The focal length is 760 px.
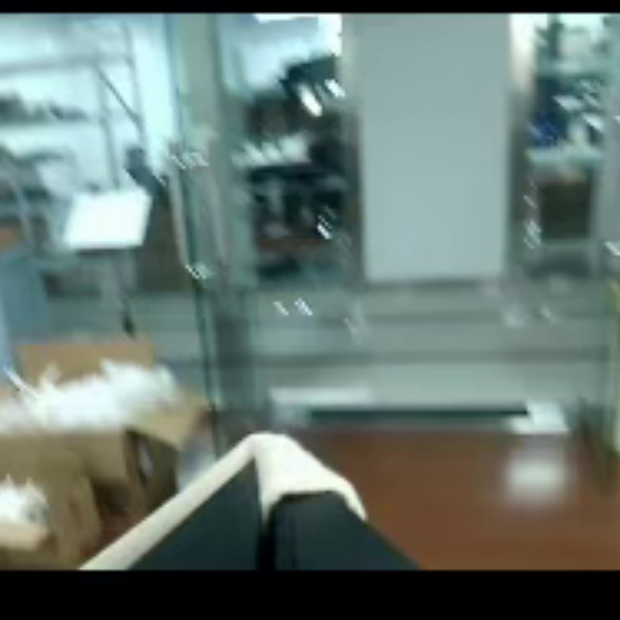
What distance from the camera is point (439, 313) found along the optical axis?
2.955m

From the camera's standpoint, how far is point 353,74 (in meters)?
2.730

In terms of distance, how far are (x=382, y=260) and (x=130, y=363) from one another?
48.15 inches

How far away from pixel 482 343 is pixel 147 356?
1.406 meters

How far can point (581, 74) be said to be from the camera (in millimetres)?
2625

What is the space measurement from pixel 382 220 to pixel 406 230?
9.4cm

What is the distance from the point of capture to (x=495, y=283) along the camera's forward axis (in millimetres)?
2865

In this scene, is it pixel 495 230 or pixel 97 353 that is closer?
pixel 97 353

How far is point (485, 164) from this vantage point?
8.972 ft

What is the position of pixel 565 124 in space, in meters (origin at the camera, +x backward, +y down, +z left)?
(-2.681, -0.633, -0.868)

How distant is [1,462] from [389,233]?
1.681 meters

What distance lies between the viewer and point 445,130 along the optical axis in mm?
2721

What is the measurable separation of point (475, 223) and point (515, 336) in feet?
1.469

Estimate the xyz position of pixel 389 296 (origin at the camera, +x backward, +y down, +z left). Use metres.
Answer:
(-2.996, -0.051, -0.309)

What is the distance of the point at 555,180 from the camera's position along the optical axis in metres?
2.744

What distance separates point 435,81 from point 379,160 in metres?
0.330

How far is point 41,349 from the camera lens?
6.676 ft

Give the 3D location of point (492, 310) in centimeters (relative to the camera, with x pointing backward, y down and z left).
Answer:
(-289.8, 0.1, -68.1)

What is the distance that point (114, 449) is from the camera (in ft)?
5.525
